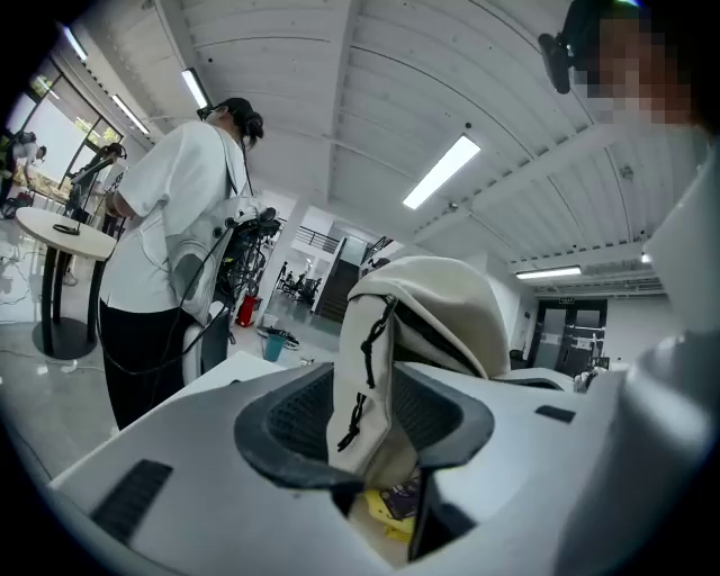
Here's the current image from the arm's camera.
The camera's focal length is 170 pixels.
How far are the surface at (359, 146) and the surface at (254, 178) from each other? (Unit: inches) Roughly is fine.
98
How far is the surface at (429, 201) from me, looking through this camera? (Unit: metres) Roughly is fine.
2.44
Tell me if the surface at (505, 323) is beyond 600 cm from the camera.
No.
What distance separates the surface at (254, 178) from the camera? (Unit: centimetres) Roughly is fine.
289
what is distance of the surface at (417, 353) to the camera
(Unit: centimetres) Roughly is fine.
16
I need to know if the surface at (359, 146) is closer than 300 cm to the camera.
Yes.
